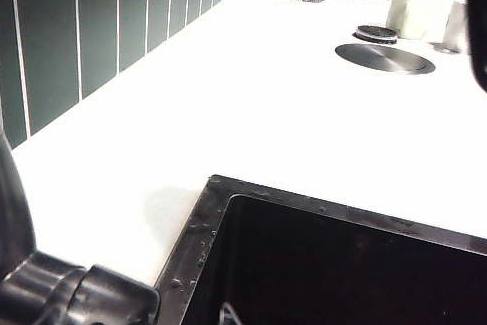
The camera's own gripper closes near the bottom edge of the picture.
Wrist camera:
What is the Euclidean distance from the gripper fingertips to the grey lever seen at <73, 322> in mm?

About 78 millimeters

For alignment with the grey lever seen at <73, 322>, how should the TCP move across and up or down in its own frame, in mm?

31 millimeters left, then 55 millimeters down

